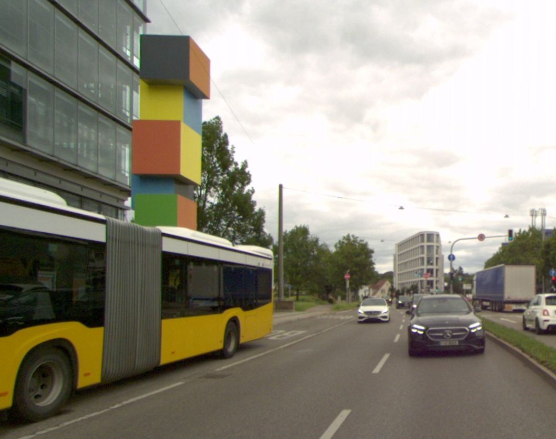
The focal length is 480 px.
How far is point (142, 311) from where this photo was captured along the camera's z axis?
9.44m

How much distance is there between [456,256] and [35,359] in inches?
1289

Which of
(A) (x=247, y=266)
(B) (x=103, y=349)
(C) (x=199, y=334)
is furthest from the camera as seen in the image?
(A) (x=247, y=266)

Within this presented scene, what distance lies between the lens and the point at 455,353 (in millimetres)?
10103

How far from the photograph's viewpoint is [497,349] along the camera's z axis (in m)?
11.8

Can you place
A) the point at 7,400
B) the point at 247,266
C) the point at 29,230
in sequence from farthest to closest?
the point at 247,266
the point at 29,230
the point at 7,400

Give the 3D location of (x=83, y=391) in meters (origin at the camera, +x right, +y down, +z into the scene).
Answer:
(-2.62, 2.53, 7.95)

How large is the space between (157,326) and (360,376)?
383 cm

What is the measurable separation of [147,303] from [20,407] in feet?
9.18

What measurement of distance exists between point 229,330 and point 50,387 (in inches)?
221

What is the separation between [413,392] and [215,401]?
3221 mm

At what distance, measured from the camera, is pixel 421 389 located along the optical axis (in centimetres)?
771

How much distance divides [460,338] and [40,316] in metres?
8.52

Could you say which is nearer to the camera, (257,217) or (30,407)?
(30,407)

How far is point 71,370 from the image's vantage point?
772 cm

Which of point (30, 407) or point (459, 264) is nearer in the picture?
point (30, 407)

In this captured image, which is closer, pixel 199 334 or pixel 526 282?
pixel 199 334

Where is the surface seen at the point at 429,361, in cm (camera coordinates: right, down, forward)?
(354, 331, 1075)

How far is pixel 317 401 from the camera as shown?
7586 millimetres

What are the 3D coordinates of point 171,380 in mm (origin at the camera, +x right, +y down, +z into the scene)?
(-2002, 3293, 10674)

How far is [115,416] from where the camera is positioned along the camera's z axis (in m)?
7.88

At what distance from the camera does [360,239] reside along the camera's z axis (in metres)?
62.3

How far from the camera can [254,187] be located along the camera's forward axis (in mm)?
42909
